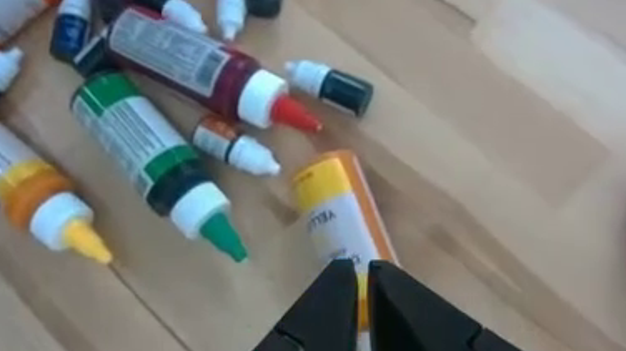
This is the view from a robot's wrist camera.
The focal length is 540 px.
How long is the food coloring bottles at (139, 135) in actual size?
12.3 centimeters.

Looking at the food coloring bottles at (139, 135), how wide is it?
3.3 centimeters.

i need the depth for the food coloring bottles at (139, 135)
26.8 centimeters.

